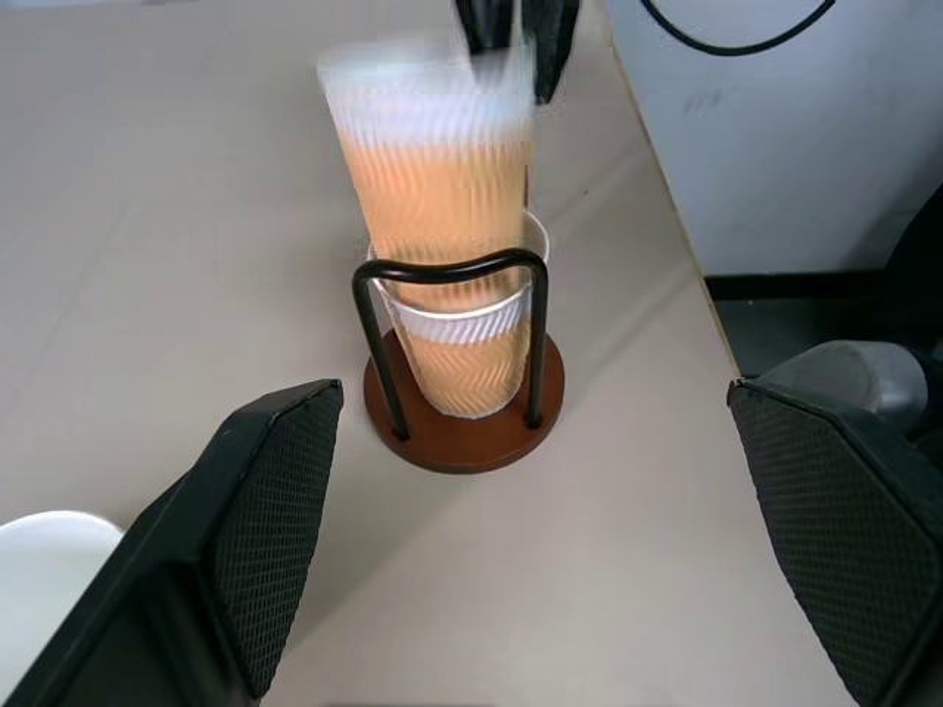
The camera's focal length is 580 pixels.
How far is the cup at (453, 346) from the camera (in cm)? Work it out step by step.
Actual size ~ 5.3 cm
Edges: (404, 351), (529, 340)
Size in pixels = sqrt((529 - 404)**2 + (351 - 340)**2) = 125 px
Distance = focal length * actual size / size in pixels = 580 * 5.3 / 125 = 24.6 cm
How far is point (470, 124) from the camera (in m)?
0.163
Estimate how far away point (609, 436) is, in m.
0.281
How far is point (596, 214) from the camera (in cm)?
37.4
